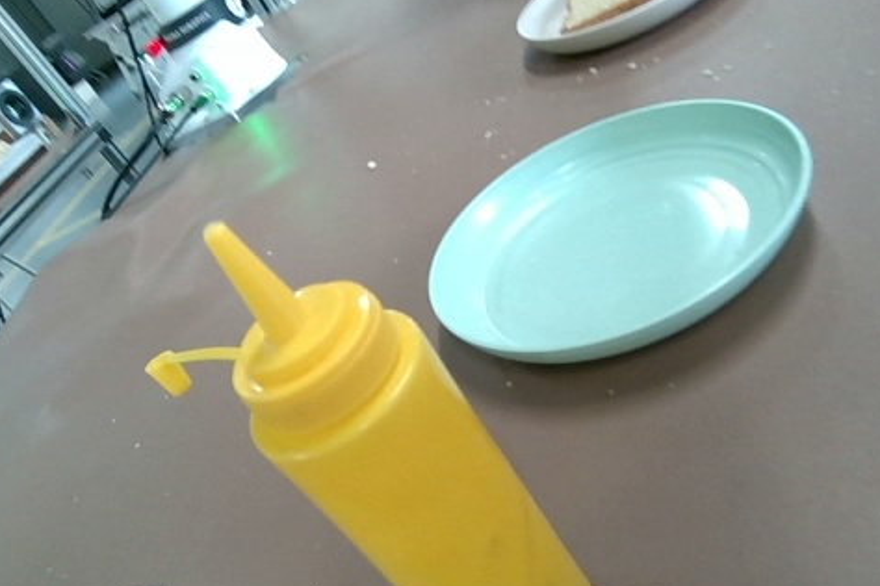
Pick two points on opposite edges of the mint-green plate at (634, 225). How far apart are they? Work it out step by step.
Actual size ≈ 19.1 cm
Edges: (440, 320), (809, 145)
Size in pixels = √((809 − 440)² + (320 − 145)²) = 408 px
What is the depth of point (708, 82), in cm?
46.9
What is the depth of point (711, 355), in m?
0.302
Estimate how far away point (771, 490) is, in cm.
24.7
